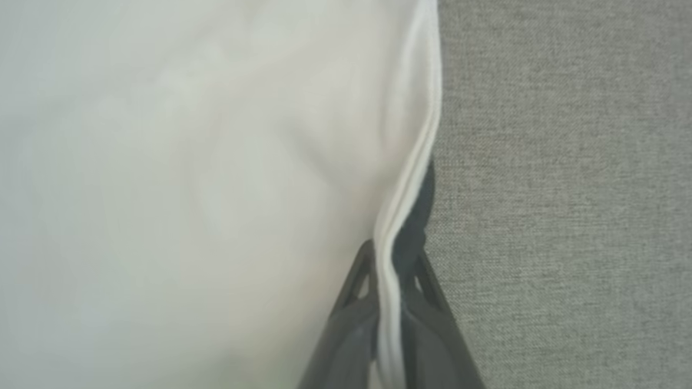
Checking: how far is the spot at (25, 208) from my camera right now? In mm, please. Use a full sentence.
Along the camera's viewing axis, the spot at (25, 208) is 123 mm out.
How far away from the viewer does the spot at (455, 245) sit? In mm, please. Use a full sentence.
Relative to the camera, the spot at (455, 245) sits at a depth of 120 mm.
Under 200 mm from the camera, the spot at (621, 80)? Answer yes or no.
yes
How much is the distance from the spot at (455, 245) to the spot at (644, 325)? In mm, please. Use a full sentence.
The estimated distance from the spot at (644, 325) to the spot at (455, 245) is 72 mm.
